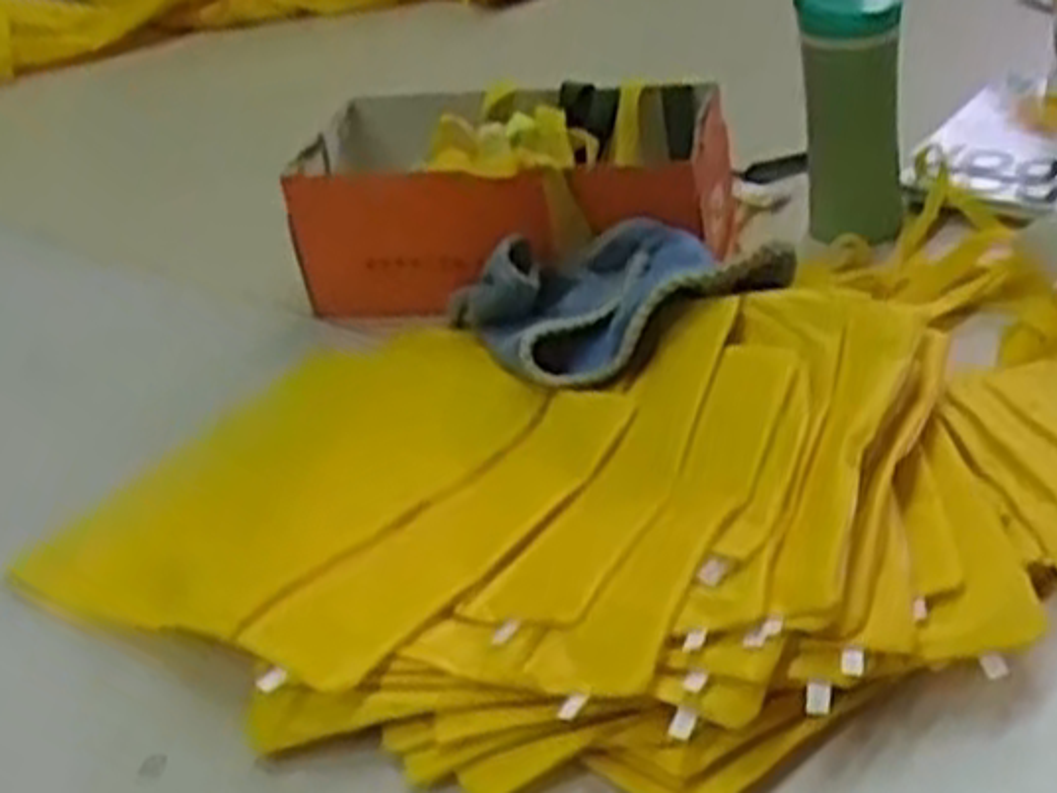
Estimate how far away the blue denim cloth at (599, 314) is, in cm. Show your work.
Opposite edges: (450, 323), (794, 273)
Real size ~ 22.5 cm
Size in pixels = sqrt((794 - 450)**2 + (323 - 273)**2) = 348 px
Focal length ~ 1470 px
Distance from the camera = focal length * real size / size in pixels = 1470 * 22.5 / 348 = 95.0 cm
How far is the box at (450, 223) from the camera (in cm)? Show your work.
Opposite edges: (285, 215), (732, 180)
Real size ~ 32.6 cm
Size in pixels = sqrt((732 - 285)**2 + (215 - 180)**2) = 448 px
Distance from the camera = focal length * real size / size in pixels = 1470 * 32.6 / 448 = 107.0 cm
